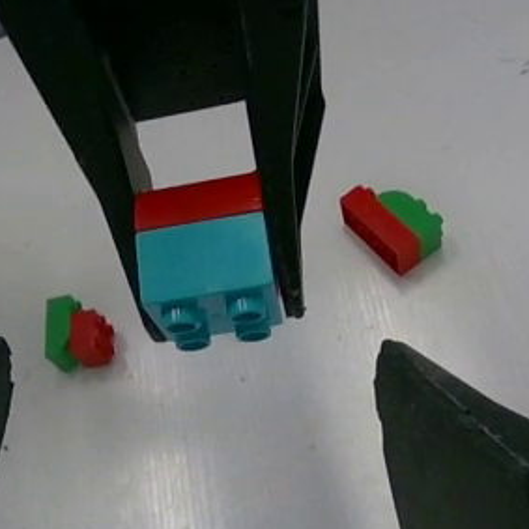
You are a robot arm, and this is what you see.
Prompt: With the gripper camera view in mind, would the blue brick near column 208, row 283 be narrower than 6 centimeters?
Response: Yes.

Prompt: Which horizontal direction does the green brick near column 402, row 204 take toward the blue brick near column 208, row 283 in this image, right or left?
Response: Left.

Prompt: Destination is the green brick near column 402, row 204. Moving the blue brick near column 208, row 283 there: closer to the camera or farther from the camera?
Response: Farther.

